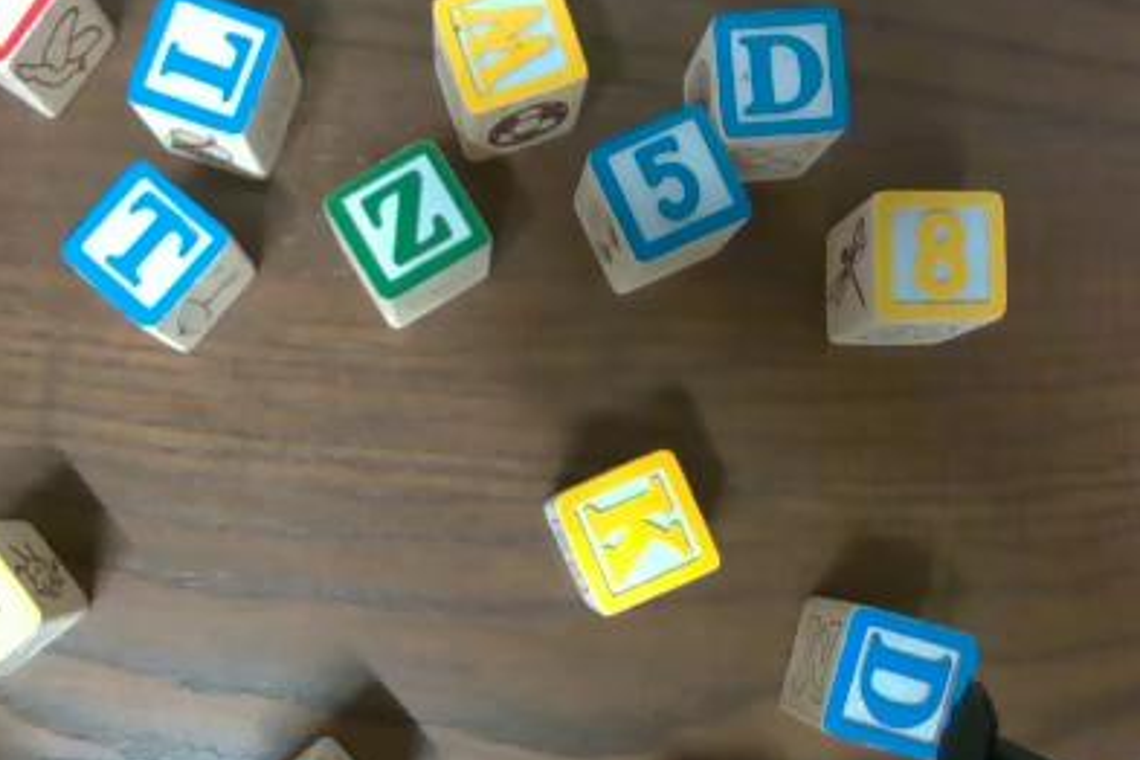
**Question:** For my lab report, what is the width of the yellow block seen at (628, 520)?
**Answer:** 1.3 inches

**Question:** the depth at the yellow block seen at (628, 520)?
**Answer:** 8.5 inches

